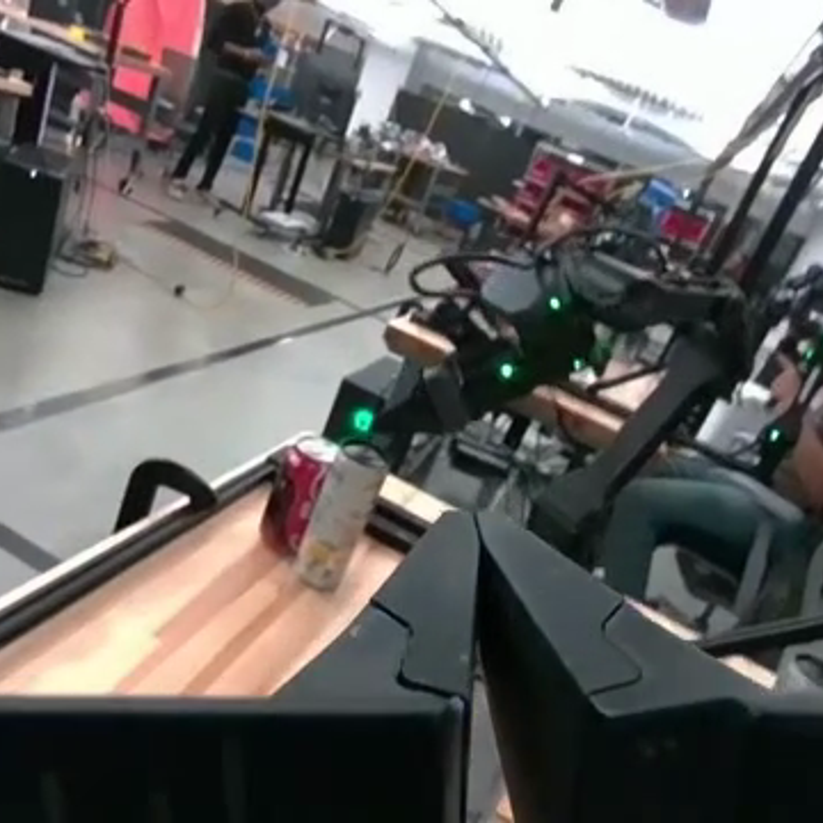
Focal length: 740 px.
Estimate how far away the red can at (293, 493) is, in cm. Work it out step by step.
Actual span ≈ 13.3 cm
Opposite edges: (271, 547), (317, 437)
Span in pixels = √((317 - 271)² + (547 - 437)²) = 119 px
Depth = focal length · actual span / span in pixels = 740 · 13.3 / 119 = 82.7 cm
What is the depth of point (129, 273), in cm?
417.0
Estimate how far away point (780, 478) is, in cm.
199.1
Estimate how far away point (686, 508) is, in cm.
213.7
